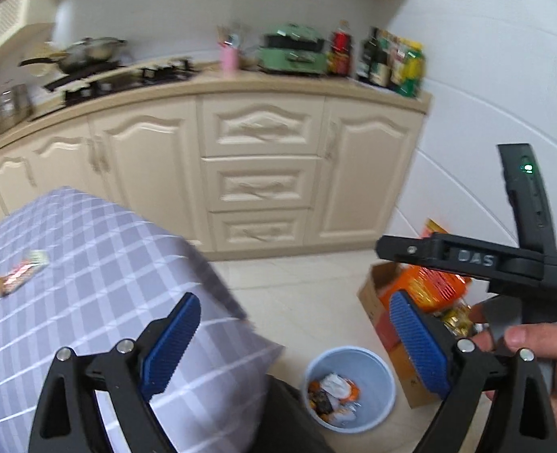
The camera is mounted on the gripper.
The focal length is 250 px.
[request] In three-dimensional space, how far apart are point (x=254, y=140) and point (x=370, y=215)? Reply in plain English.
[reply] It comes to 0.625 m.
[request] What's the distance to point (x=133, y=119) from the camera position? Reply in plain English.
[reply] Estimated at 0.646 m.
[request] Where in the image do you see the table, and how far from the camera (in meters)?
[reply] (x=103, y=238), 0.230 m
